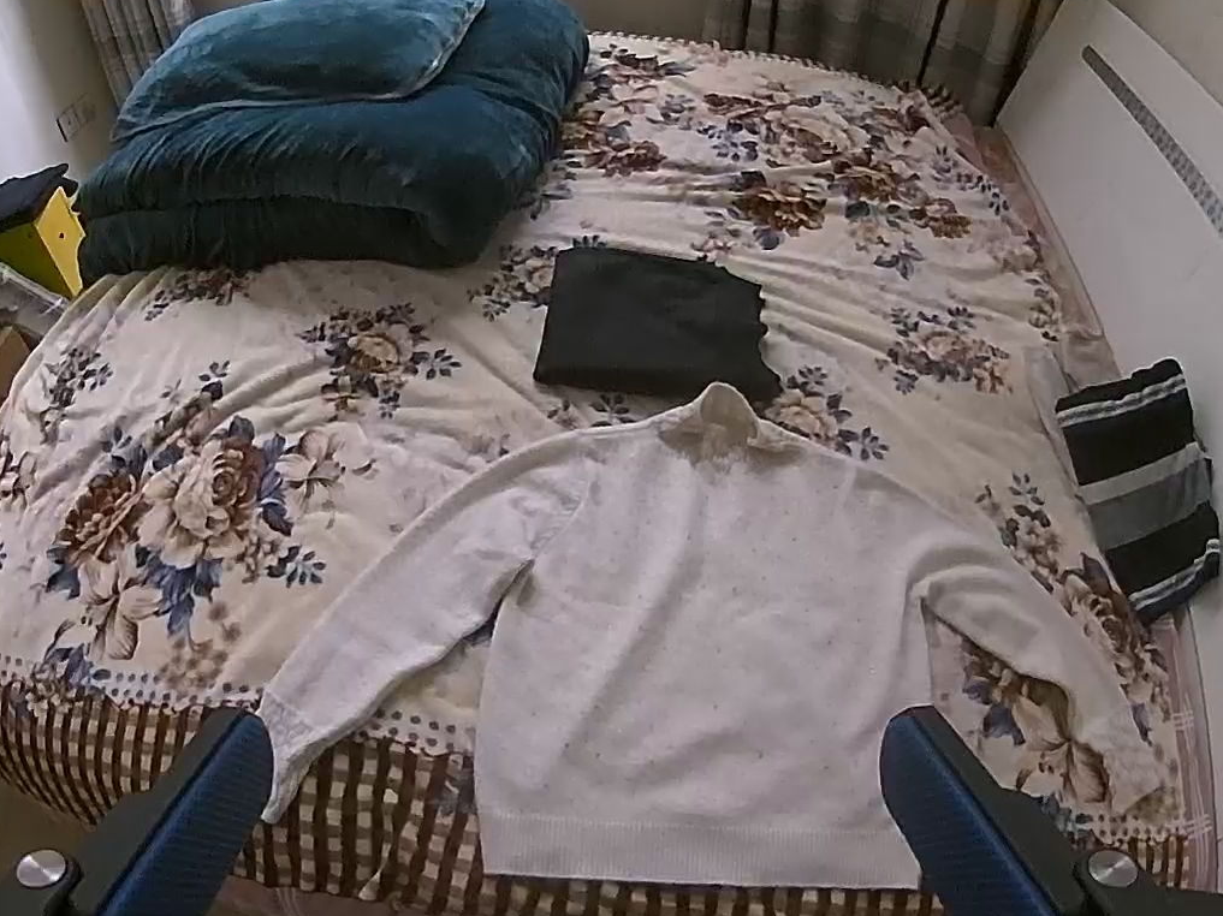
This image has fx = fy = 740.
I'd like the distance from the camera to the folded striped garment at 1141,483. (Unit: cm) About 82.2 cm.
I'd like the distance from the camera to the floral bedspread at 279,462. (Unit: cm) About 86.2 cm.
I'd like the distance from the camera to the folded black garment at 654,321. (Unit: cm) About 99.8 cm.
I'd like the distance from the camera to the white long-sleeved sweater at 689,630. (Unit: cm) About 76.0 cm.
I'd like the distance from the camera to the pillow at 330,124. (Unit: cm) About 95.1 cm.
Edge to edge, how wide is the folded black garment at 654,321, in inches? About 11.7 in.
